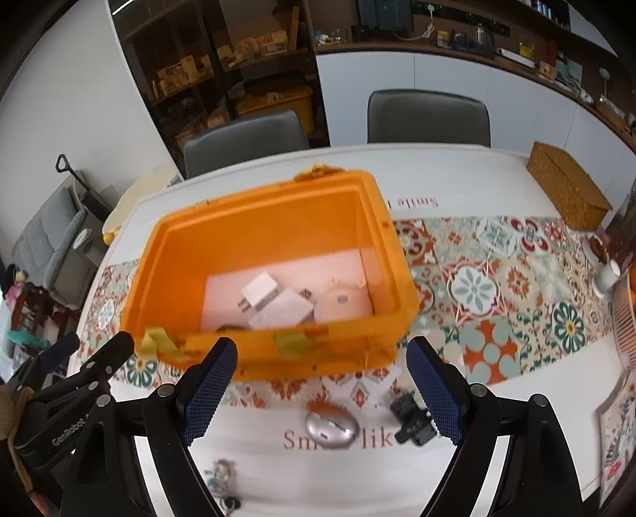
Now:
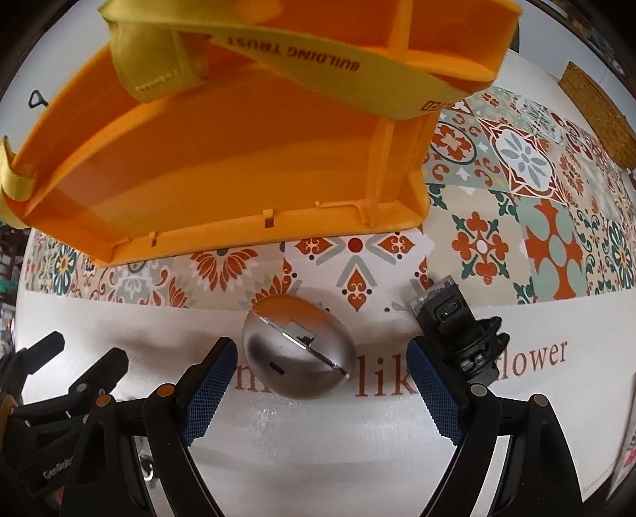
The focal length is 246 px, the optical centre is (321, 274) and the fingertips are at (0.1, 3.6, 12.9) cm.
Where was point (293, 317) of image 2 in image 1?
[327, 411]
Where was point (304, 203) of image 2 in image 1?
[332, 357]
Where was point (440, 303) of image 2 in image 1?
[399, 403]
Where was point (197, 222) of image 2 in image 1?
[272, 365]
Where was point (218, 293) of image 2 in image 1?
[286, 401]
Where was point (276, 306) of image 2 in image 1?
[318, 407]
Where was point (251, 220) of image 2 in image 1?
[303, 365]
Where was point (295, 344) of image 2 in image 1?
[330, 425]
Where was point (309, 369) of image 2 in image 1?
[335, 435]
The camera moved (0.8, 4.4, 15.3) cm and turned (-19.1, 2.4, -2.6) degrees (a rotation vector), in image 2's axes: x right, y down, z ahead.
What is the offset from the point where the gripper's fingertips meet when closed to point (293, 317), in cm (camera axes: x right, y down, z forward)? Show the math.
In image 1: (327, 411)
Lens distortion: too large to triangulate
Estimated depth ~ 11.8 cm
Right of the camera = (x - centre x) * depth / focal length = (293 - 321) * 11.8 / 246 = -1.3 cm
Down from the camera = (y - centre y) * depth / focal length = (317 - 274) * 11.8 / 246 = 2.1 cm
Offset = (right, down, depth) - fingertips = (-1.3, 2.1, 11.8) - (0.1, 3.6, 12.9) = (-1.4, -1.5, -1.1) cm
Between the fingers? maybe
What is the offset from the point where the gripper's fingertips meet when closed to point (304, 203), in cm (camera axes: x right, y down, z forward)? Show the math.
In image 1: (332, 357)
Lens distortion: too large to triangulate
Estimated depth ~ 13.9 cm
Right of the camera = (x - centre x) * depth / focal length = (304 - 321) * 13.9 / 246 = -1.0 cm
Down from the camera = (y - centre y) * depth / focal length = (203 - 274) * 13.9 / 246 = -4.0 cm
Offset = (right, down, depth) - fingertips = (-1.0, -4.0, 13.9) - (0.1, 3.6, 12.9) = (-1.1, -7.6, 1.0) cm
Between the fingers? no
